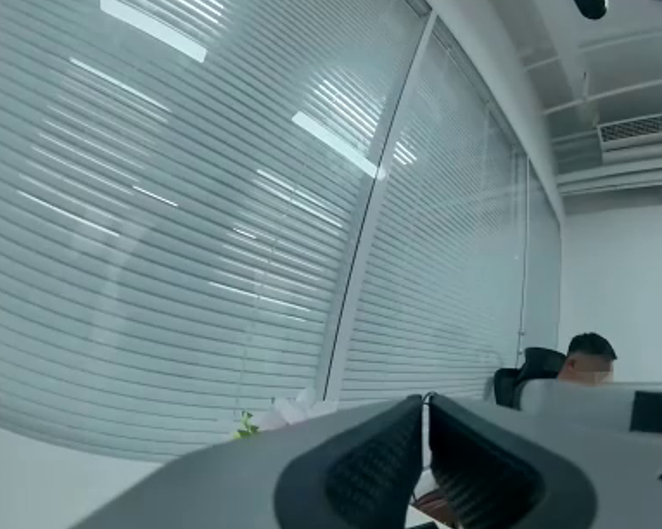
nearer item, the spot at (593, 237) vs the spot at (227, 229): The spot at (227, 229).
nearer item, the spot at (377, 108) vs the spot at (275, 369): The spot at (275, 369).
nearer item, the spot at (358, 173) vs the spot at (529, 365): The spot at (358, 173).
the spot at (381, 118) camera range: 647 mm.
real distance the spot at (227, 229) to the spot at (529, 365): 1116 mm.
